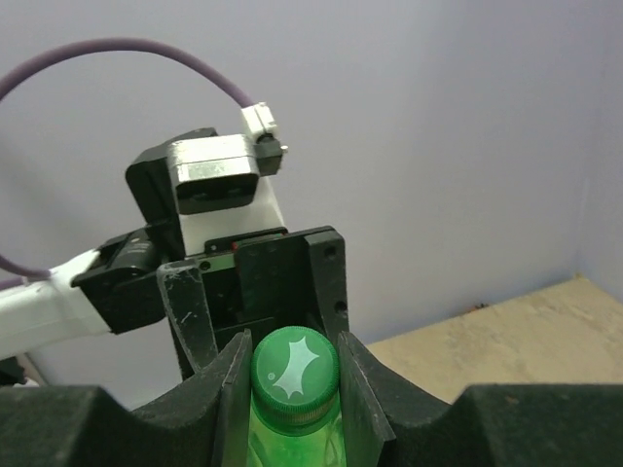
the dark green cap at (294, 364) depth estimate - 127 millimeters
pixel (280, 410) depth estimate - 120 millimeters
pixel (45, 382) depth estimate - 740 millimeters
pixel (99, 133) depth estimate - 590 millimeters
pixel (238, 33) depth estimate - 576 millimeters
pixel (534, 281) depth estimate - 857 millimeters
